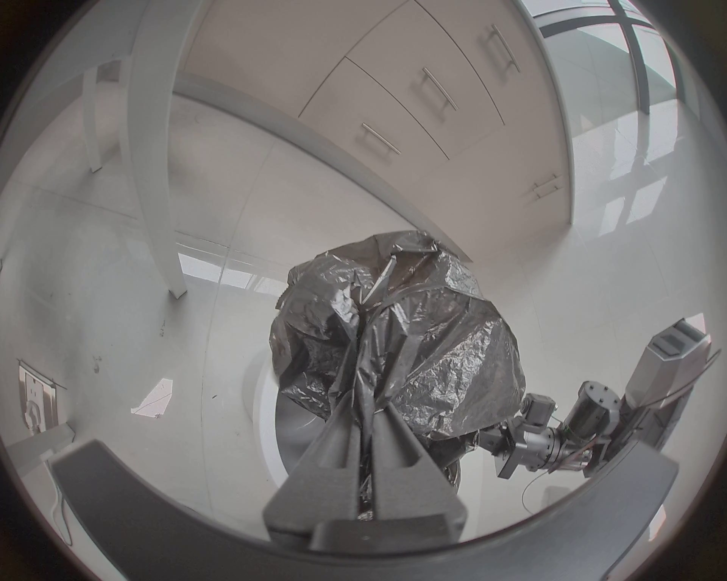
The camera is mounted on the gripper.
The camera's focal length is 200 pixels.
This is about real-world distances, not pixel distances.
What is the Euclidean distance between pixel (x=205, y=426) and pixel (x=456, y=143)? Roughly is fine. approx. 0.93 meters
What's the camera's distance to pixel (x=431, y=150)? Roughly is fine. approx. 0.54 meters
How far into the scene is pixel (x=524, y=165), counting from the camera? Roughly is fine. approx. 0.52 meters
Find the distance between pixel (x=356, y=173) and pixel (x=431, y=150). Roughly is fine. approx. 0.29 meters
